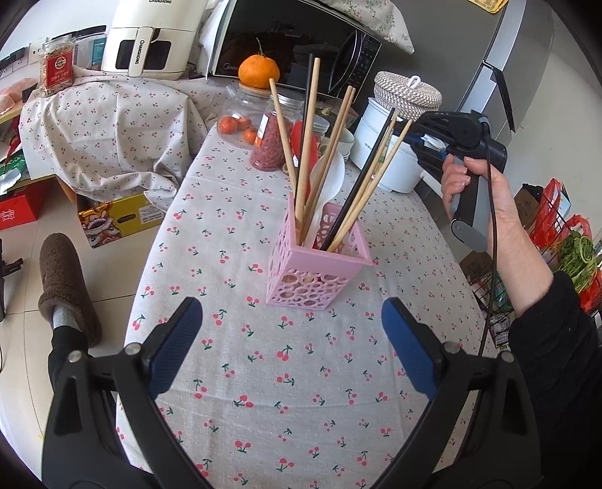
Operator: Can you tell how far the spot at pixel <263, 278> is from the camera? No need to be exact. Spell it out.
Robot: twenty-seven centimetres
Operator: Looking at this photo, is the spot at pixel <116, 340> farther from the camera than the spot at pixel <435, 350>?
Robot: yes
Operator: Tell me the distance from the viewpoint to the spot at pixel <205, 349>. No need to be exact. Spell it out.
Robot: nineteen centimetres
